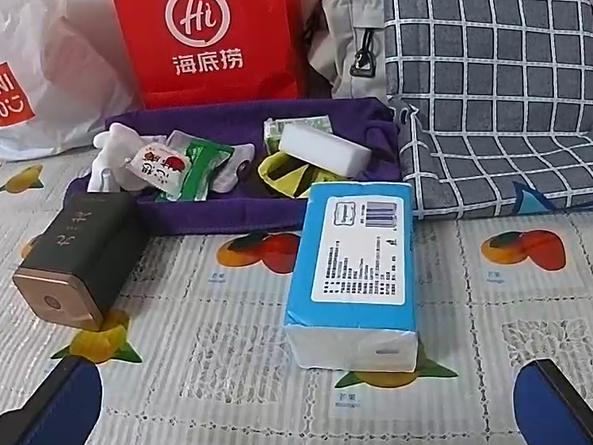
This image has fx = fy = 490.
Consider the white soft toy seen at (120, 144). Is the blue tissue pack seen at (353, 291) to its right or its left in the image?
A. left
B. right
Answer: B. right
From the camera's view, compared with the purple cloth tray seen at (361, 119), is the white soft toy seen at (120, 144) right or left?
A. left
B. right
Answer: A. left
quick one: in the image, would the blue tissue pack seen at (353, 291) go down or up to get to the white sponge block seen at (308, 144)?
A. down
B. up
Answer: B. up
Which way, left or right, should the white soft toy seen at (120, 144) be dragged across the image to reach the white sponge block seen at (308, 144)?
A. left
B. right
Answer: B. right
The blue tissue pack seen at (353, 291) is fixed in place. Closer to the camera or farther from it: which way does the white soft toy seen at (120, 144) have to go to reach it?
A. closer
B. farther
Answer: A. closer
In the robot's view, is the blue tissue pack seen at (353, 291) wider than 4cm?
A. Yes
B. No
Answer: A. Yes
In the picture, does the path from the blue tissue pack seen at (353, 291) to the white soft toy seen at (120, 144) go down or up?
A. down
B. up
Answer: B. up
